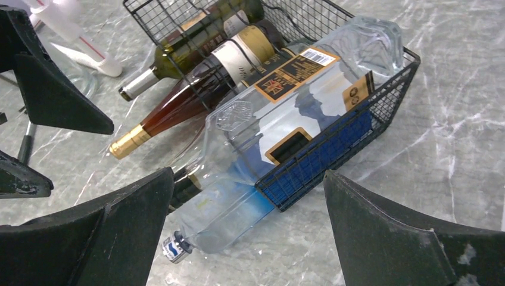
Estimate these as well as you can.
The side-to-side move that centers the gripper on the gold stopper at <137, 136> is 7 in left.
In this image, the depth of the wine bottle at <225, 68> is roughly 15 in.
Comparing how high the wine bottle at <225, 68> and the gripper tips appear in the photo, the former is higher.
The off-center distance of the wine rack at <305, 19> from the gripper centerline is 4 in right.
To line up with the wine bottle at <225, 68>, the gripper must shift left.
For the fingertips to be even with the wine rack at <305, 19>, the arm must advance 16 in.
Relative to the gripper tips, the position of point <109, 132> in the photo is higher.
